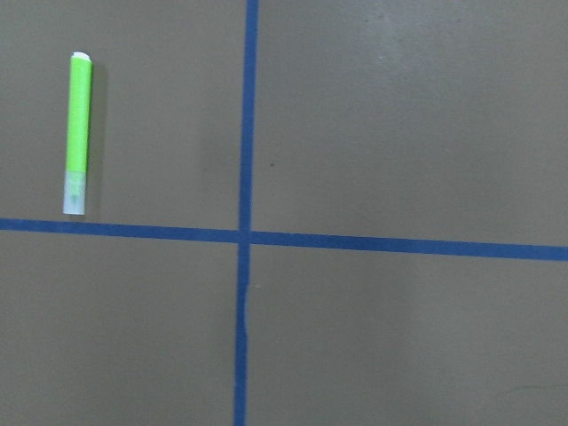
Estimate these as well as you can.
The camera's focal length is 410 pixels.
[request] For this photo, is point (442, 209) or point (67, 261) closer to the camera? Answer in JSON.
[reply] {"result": "point (442, 209)"}
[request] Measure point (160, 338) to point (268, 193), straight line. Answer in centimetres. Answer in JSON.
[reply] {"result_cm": 14.8}
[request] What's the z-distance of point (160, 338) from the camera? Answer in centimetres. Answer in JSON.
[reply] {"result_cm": 33.2}
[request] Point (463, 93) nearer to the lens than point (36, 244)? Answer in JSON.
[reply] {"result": true}
